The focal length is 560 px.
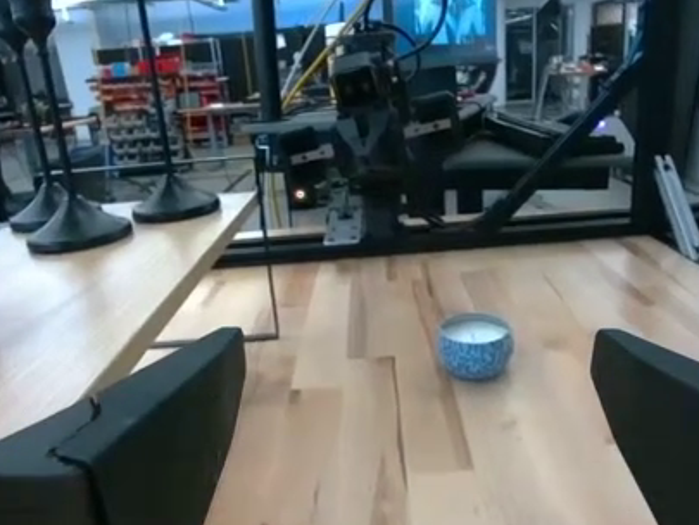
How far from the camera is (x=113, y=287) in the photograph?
31.6 cm

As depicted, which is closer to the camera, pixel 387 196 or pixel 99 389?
pixel 99 389

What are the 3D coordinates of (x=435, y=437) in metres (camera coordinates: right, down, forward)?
(0.062, 0.124, 0.396)

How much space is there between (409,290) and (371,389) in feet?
0.671

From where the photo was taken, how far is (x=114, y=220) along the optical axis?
41.3cm

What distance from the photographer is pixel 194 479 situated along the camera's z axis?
85 mm

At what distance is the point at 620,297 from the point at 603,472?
276 millimetres

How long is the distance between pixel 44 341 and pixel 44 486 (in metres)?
0.237

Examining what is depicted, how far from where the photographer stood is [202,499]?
0.289 ft

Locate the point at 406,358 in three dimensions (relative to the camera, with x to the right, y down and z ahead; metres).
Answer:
(0.052, 0.086, 0.501)

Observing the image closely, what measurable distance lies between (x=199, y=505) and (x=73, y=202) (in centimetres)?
37.5

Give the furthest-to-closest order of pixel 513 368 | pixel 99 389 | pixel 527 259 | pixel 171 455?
pixel 527 259 → pixel 513 368 → pixel 99 389 → pixel 171 455

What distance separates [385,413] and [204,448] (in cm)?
35.4

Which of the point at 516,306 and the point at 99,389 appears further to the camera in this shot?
the point at 516,306

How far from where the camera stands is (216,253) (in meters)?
0.389

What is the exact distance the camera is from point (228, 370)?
0.097m

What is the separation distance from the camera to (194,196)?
1.518ft

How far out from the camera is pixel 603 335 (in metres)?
0.103

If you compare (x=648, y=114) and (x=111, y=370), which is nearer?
(x=111, y=370)

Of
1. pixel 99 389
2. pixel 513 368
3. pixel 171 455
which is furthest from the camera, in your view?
pixel 513 368

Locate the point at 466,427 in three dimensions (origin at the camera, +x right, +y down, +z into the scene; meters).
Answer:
(0.085, 0.119, 0.403)

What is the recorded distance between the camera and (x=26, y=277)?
13.43 inches

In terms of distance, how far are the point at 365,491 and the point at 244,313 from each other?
0.304 m
